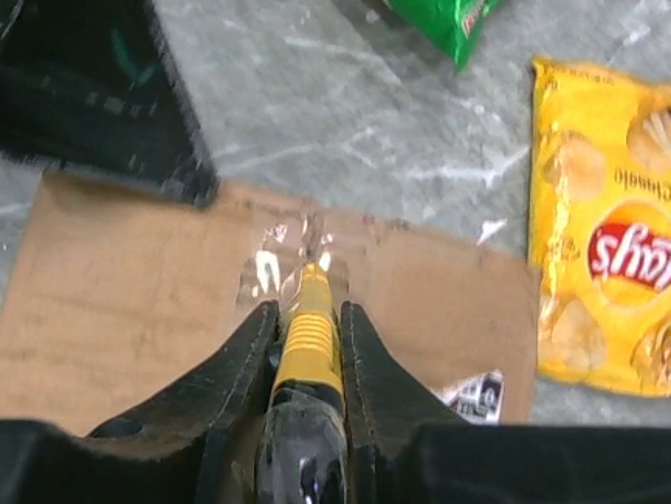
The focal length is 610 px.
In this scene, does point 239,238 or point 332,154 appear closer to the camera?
point 239,238

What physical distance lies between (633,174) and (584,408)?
0.174 meters

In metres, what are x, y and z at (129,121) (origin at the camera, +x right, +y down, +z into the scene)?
(-0.061, -0.038, 0.178)

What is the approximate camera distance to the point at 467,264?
0.229 metres

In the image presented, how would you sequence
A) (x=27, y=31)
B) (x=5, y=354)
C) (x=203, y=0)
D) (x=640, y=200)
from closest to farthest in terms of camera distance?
(x=27, y=31) < (x=5, y=354) < (x=203, y=0) < (x=640, y=200)

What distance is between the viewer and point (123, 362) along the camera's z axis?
0.195 m

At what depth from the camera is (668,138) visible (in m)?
0.462

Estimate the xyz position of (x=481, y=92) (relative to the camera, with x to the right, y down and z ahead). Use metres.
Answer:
(0.109, -0.120, 0.455)

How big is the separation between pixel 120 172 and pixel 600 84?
0.389 meters

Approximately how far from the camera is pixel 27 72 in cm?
15.9

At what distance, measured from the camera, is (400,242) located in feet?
0.735

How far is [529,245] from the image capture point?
0.433 m

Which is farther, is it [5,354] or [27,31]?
[5,354]

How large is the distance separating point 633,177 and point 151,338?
0.378m

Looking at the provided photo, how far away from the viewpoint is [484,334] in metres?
0.227

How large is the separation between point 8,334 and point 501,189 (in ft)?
1.149

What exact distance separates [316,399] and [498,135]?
0.397 m

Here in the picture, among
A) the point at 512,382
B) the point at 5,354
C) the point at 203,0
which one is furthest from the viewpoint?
the point at 203,0

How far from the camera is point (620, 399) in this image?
17.72 inches

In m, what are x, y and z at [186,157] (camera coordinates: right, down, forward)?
(-0.047, -0.030, 0.193)

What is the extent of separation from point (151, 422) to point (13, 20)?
11.0 centimetres

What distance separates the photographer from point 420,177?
1.423ft
